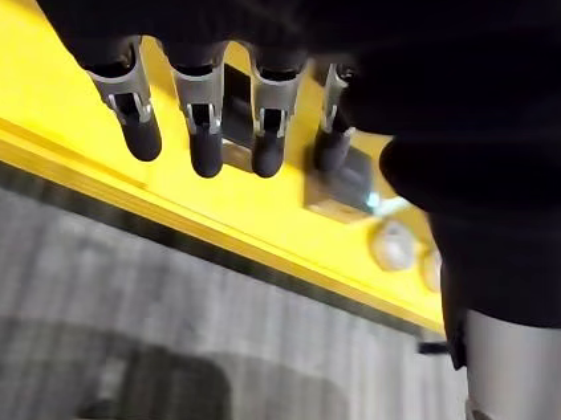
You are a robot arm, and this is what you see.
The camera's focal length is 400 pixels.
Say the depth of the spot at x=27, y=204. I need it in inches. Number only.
21.8
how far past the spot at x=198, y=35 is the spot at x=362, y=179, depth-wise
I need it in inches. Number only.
22.1
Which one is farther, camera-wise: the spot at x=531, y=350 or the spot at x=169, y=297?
spot at x=169, y=297
